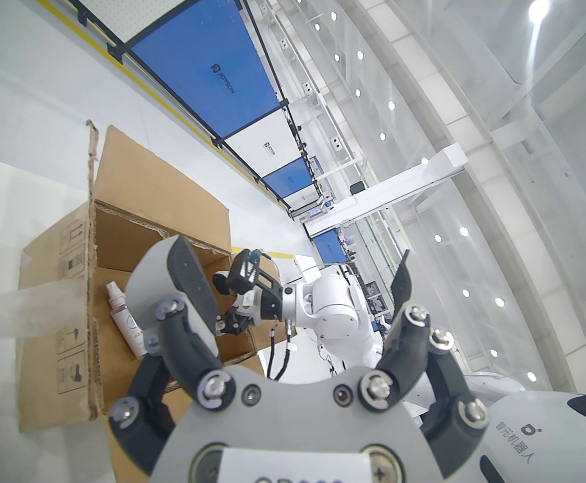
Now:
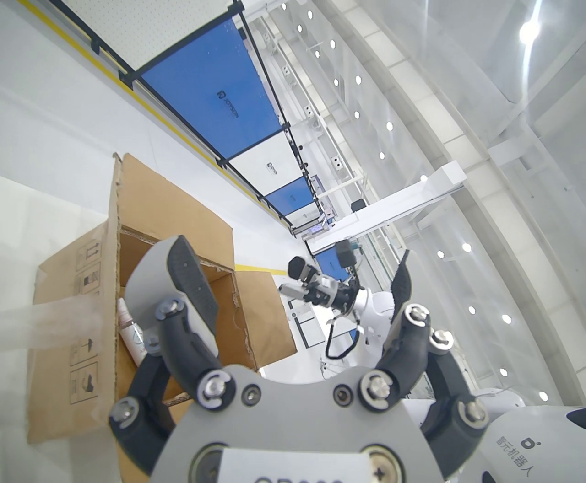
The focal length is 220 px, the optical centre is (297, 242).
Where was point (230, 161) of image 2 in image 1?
[226, 140]
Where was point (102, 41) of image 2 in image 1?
[90, 12]
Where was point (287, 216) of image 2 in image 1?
[285, 198]
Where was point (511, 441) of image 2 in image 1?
[511, 427]
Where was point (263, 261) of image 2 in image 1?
[261, 244]
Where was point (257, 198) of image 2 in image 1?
[254, 179]
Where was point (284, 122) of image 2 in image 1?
[283, 99]
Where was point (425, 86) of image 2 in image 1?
[429, 64]
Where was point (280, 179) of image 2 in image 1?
[278, 160]
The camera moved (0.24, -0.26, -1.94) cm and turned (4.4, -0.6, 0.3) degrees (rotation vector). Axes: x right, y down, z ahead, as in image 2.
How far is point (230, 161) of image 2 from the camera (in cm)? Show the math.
In image 1: (226, 140)
Lens distortion: small
Without the rotation = (226, 140) rotated by (-4.4, 0.6, -0.3) degrees = (230, 160)
Parallax in y = 160 - 161 = -1 px, too small to triangulate
Estimated depth ≈ 307.8 cm
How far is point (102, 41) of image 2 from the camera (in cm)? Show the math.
In image 1: (90, 12)
Lens distortion: too large to triangulate
Estimated depth ≈ 143.6 cm
